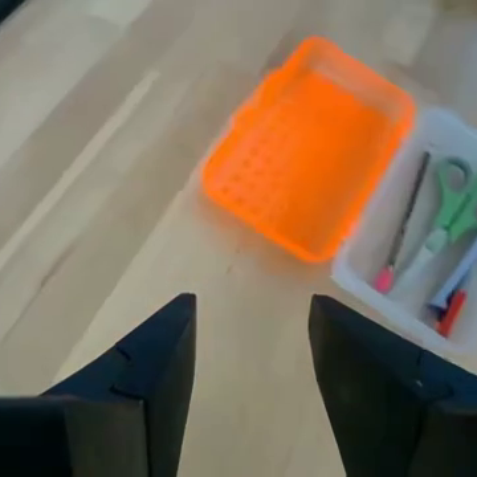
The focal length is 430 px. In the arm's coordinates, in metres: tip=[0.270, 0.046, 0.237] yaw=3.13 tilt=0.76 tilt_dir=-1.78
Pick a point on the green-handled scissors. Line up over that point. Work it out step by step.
Green-handled scissors: pixel (463, 217)
Spot straight below the gripper: (171, 388)
Error right in the image ≈ 0.273 m
Error up in the image ≈ 0.157 m
Image right, in the arm's axes = (cos(yaw), sin(yaw)) = (cos(3.13), sin(3.13)) = (-1.000, 0.012)
Image up, in the arm's axes = (-sin(yaw), cos(yaw)) = (-0.012, -1.000)
Move = error right * image right + error up * image up = 0.273 * (-1.000, 0.012) + 0.157 * (-0.012, -1.000) = (-0.275, -0.154) m
New position = tip + move = (0.270, 0.046) + (-0.275, -0.154) = (-0.005, -0.108) m
Length of the move = sqrt((-0.275)^2 + (-0.154)^2) = 0.315 m
Lined up to begin with (within 0.02 m)? 0.315 >= 0.02, so no
